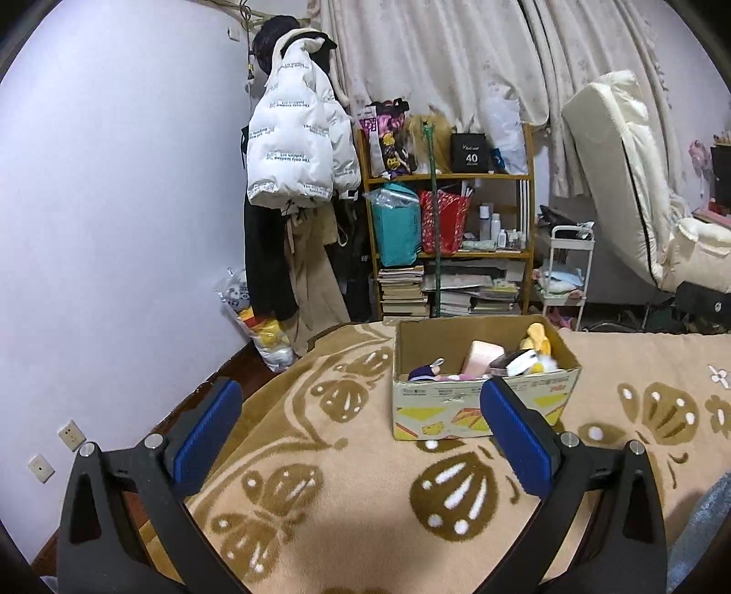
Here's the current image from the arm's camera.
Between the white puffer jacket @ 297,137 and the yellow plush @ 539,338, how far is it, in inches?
Around 32.1 in.
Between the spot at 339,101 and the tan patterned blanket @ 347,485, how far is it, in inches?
Around 53.0 in.
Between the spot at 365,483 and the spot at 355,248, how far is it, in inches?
Around 42.9 in.
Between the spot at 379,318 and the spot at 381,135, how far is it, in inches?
Around 31.2 in.
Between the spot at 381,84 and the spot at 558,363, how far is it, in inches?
Around 51.4 in.
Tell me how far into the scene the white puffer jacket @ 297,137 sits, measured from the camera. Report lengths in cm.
Around 74.7 cm.
